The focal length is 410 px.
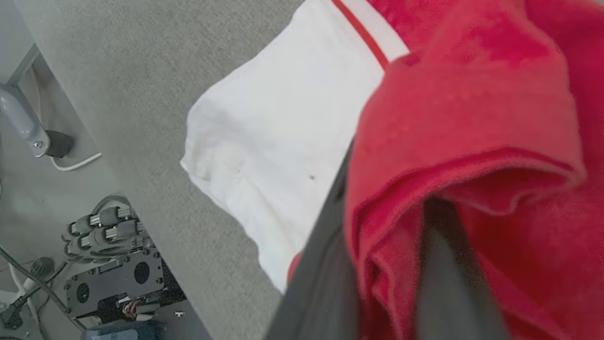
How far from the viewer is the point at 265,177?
190mm

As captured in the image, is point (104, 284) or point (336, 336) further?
point (104, 284)

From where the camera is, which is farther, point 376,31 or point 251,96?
point 251,96

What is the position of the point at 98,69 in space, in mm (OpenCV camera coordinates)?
(-142, -72, 314)

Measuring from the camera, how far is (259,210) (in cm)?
19.0

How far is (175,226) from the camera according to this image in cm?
25.7

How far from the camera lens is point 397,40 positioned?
0.494 feet

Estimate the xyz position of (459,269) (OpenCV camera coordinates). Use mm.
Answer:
(26, 16, 66)

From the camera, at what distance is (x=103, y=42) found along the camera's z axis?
0.312 m

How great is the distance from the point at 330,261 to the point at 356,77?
107mm

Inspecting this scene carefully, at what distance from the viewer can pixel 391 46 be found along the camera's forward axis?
5.99 inches

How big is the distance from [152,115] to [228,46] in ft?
0.235

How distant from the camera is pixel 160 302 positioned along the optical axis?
55.9cm

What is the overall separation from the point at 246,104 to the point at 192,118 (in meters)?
0.033

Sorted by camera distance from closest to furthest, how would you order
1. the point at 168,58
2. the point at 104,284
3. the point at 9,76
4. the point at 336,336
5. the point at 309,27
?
1. the point at 336,336
2. the point at 309,27
3. the point at 168,58
4. the point at 104,284
5. the point at 9,76

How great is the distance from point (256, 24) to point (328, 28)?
67 millimetres

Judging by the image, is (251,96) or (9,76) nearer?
(251,96)

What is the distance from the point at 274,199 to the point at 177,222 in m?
0.091

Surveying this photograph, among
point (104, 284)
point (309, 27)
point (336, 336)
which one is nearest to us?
point (336, 336)

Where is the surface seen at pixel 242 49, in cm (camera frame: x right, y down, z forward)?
(-3.3, -6.6, 23.0)

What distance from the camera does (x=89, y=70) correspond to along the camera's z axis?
320mm

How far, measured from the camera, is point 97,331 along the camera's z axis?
1.915 ft
